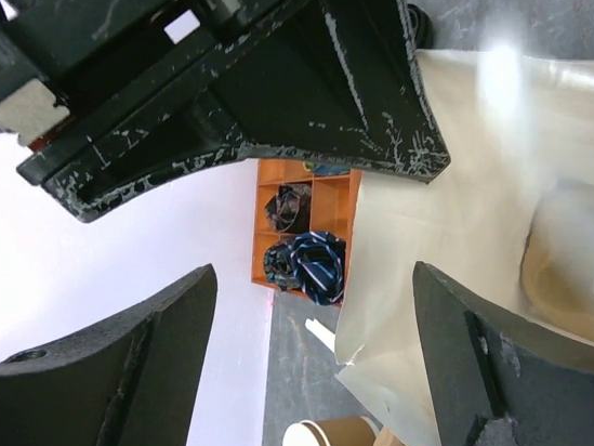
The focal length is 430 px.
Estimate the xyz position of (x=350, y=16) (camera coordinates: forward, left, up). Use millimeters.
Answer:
(120, -15, 59)

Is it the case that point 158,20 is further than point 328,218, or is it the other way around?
point 328,218

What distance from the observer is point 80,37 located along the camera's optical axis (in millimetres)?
73

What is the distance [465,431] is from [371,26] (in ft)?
0.364

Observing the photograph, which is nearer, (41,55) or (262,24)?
(41,55)

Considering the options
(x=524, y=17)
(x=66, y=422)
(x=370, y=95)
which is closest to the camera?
(x=66, y=422)

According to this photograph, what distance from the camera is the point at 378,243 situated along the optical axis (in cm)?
15.0

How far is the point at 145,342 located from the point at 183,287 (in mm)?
30

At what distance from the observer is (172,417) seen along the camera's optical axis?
10.5 centimetres

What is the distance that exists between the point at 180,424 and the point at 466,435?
71 mm

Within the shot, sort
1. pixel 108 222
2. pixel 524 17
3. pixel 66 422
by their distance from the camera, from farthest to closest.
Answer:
pixel 108 222 > pixel 524 17 > pixel 66 422

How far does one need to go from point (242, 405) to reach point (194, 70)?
0.787 meters

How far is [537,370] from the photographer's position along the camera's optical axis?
6.4 centimetres

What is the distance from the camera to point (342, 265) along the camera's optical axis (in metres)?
0.550

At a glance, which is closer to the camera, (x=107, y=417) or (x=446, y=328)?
(x=107, y=417)

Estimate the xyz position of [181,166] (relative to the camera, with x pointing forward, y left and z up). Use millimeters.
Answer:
(100, 27, 13)

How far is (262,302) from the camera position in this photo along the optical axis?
2.595ft

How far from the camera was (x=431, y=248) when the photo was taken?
0.161 meters

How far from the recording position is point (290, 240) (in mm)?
605

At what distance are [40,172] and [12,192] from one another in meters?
0.600

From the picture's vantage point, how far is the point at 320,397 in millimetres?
651

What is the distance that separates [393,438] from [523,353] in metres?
0.457

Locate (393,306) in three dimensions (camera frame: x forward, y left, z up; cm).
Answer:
(15.6, -3.6, -3.1)
